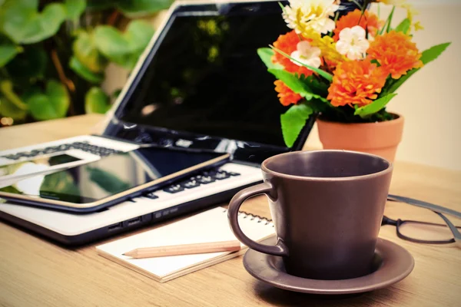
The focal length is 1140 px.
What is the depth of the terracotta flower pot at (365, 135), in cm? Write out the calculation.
Edges: (317, 121), (401, 138)
Actual size parallel to the image plane ≈ 7.9 cm
Size in the image = √((401 - 317)² + (138 - 121)²) = 86 px
Depth = focal length · actual size / size in the image = 1140 · 7.9 / 86 = 104.7 cm
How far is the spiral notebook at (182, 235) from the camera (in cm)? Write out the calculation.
Edges: (124, 266), (269, 219)
Actual size parallel to the image plane ≈ 12.7 cm
Size in the image = √((269 - 124)² + (266 - 219)²) = 152 px
Depth = focal length · actual size / size in the image = 1140 · 12.7 / 152 = 95.2 cm
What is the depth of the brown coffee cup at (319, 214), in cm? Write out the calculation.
Edges: (227, 214), (383, 214)
Actual size parallel to the image plane ≈ 11.4 cm
Size in the image = 383 - 227 = 156 px
Depth = focal length · actual size / size in the image = 1140 · 11.4 / 156 = 83.3 cm
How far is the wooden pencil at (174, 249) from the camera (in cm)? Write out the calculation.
Edges: (122, 254), (241, 245)
Actual size parallel to the image plane ≈ 9.5 cm
Size in the image = √((241 - 122)² + (254 - 245)²) = 119 px
Depth = focal length · actual size / size in the image = 1140 · 9.5 / 119 = 91.0 cm
